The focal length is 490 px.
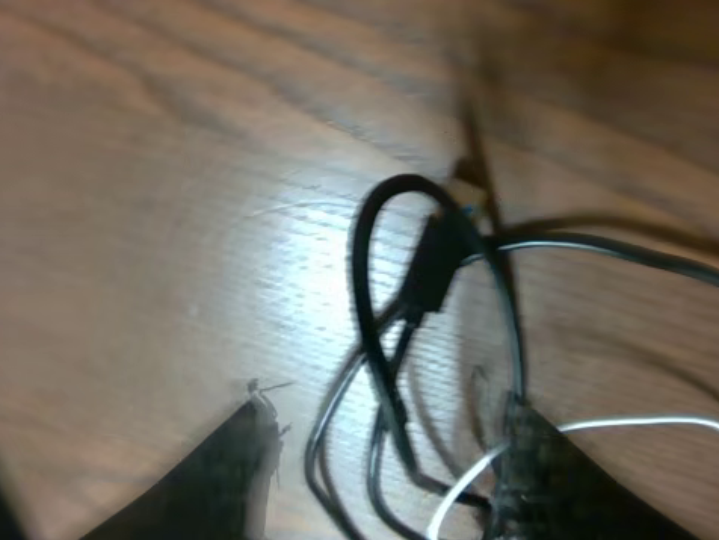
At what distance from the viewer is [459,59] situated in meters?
0.14

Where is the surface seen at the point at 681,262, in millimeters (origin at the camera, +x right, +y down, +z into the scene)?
(96, -2, 143)

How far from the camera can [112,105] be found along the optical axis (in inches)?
6.59

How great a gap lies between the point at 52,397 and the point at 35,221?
9.8 centimetres

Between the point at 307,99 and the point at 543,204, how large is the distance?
0.258ft

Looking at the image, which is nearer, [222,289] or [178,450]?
[222,289]

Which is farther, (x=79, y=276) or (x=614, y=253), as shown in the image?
(x=79, y=276)

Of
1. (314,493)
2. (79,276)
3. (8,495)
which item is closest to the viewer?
(79,276)

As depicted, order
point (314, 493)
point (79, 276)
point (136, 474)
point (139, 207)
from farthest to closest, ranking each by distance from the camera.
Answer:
point (136, 474) → point (314, 493) → point (79, 276) → point (139, 207)

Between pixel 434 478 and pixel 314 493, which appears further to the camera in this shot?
pixel 314 493

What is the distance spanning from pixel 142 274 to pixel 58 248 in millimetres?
39

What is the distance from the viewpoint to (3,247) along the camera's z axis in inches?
8.23

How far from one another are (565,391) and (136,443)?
0.20 m

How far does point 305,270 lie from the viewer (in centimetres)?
17.7

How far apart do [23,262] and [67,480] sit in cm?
13.9

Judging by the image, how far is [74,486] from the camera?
278 mm

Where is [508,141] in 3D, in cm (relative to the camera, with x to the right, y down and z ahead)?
(4.3, -3.7, 14.1)

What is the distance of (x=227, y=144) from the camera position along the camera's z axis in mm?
163

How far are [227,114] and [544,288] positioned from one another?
0.384 feet

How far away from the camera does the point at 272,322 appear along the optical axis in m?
0.19

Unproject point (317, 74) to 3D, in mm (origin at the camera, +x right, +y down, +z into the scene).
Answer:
(-12, -58, 146)

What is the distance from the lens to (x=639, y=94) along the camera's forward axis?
128mm

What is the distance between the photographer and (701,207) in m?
0.14
